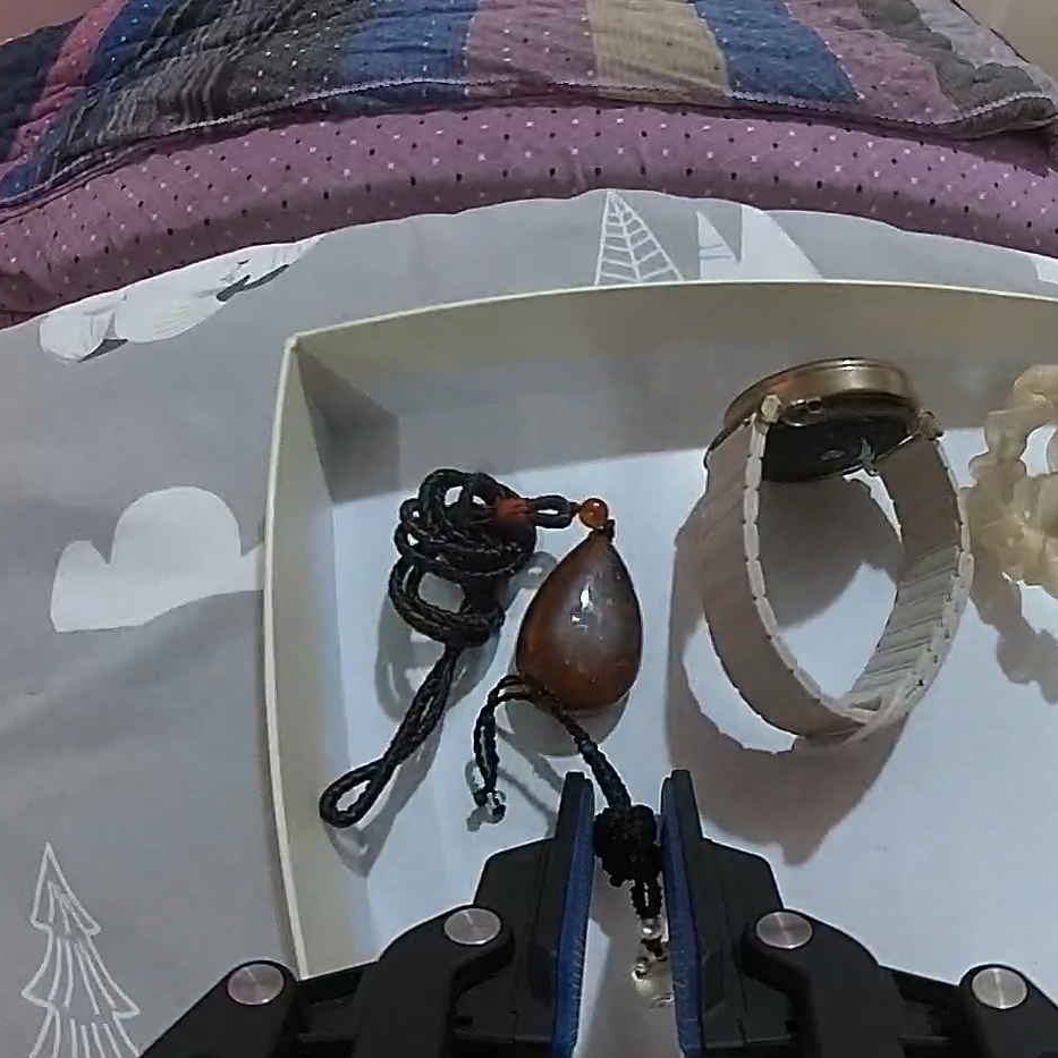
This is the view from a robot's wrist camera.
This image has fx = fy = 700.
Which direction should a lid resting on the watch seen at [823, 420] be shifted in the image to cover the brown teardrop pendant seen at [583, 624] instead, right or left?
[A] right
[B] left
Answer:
B
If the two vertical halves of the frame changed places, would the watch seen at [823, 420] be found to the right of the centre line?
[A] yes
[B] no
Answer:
B
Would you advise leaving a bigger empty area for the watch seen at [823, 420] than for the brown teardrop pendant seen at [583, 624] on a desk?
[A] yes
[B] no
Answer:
A
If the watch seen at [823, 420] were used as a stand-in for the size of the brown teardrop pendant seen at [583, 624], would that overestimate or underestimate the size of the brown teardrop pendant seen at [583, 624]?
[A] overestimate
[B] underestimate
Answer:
A
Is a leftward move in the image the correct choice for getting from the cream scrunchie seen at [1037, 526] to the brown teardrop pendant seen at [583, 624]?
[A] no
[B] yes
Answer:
B
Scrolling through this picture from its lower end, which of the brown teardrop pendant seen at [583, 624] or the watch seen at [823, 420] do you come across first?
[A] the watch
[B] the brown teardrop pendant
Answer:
B
